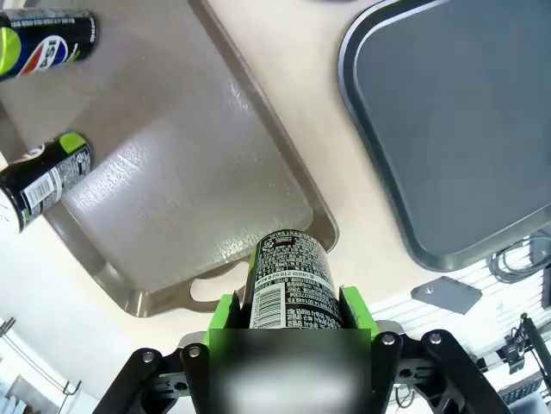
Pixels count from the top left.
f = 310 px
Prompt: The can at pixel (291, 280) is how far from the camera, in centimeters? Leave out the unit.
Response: 14

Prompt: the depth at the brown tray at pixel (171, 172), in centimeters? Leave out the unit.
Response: 28

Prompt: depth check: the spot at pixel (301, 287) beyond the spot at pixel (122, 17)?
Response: No

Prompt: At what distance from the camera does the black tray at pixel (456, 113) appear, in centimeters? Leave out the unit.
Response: 22

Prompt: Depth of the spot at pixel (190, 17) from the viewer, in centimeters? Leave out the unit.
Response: 20

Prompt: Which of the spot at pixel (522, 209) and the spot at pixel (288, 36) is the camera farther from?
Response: spot at pixel (522, 209)

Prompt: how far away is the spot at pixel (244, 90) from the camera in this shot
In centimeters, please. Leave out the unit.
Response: 23

